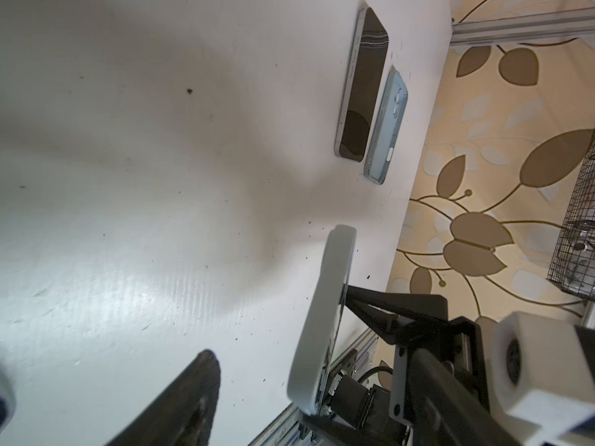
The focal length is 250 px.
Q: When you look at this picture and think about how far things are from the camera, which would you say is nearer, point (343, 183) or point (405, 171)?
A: point (343, 183)
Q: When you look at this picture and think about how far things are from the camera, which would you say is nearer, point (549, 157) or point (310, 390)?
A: point (310, 390)
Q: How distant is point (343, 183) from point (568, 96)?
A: around 59.4 centimeters
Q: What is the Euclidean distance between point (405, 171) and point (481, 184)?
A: around 22.8 centimeters
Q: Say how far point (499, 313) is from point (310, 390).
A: around 70.1 centimeters
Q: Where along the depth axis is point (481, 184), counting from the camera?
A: around 59.0 centimeters
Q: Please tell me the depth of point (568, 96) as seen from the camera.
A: around 49.8 centimeters
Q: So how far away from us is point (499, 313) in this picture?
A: around 56.4 centimeters
